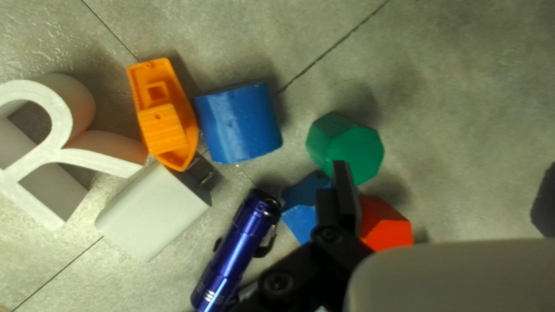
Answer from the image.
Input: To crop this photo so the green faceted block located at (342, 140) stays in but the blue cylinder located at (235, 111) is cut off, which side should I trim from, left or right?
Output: left
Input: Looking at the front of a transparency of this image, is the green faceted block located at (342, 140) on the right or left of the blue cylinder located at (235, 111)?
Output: right
